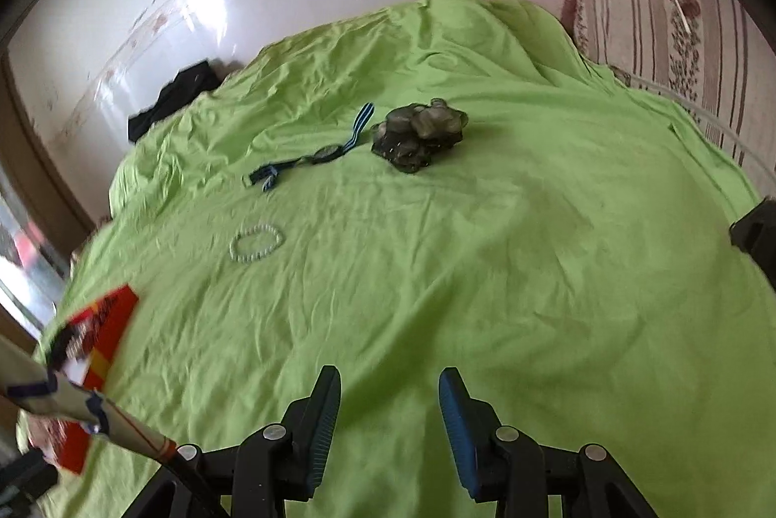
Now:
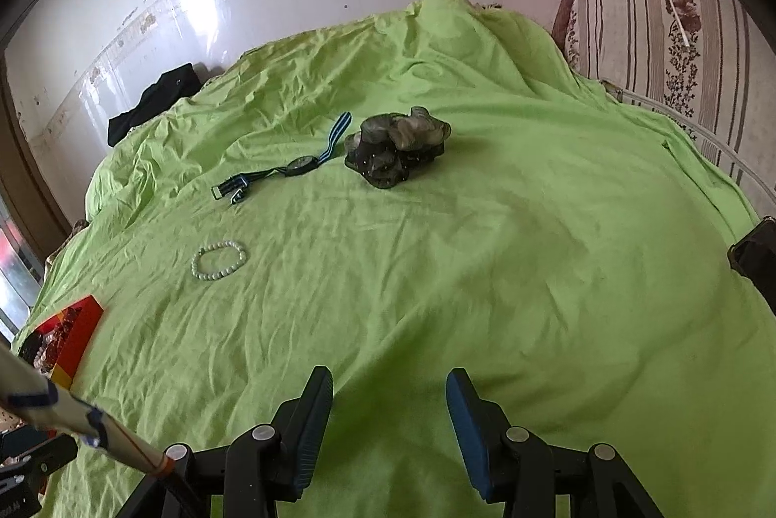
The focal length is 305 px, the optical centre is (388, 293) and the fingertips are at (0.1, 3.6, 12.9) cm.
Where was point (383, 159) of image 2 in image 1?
[407, 147]
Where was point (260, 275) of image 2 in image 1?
[299, 254]
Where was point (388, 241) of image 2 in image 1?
[416, 220]
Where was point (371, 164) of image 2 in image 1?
[396, 151]
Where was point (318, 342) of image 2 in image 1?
[357, 308]
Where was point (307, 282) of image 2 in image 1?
[343, 258]
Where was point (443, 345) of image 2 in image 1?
[467, 306]
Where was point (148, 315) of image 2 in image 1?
[189, 297]
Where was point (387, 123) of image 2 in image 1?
[410, 114]
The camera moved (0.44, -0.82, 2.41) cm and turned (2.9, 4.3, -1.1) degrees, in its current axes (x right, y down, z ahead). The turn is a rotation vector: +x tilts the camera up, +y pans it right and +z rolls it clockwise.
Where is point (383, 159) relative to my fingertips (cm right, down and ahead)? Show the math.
Same point in image 1: (407, 147)
Lens distortion: small
With the camera's turn undone = (407, 147) rotated by (-2.9, -4.3, 1.1) degrees = (386, 166)
Disparity in y = 166 − 159 = 7 px, too small to triangulate
Estimated depth ≈ 22.7 cm
Right of the camera ≈ -0.5 cm
Down from the camera ≈ -10.7 cm
Offset = (right, down, depth) − fingertips = (-0.5, -10.7, 22.7) − (0.1, 3.6, 12.9) = (-0.6, -14.3, 9.8) cm
Would closing now pinch that exact spot? no
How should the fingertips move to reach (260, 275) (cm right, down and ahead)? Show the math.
Same point in image 1: (299, 254)
Lens distortion: too large to triangulate
Estimated depth ≈ 22.0 cm
Right of the camera ≈ -9.8 cm
Down from the camera ≈ -1.4 cm
Offset = (right, down, depth) − fingertips = (-9.8, -1.4, 22.0) − (0.1, 3.6, 12.9) = (-9.9, -5.0, 9.1) cm
Would closing now pinch that exact spot? no
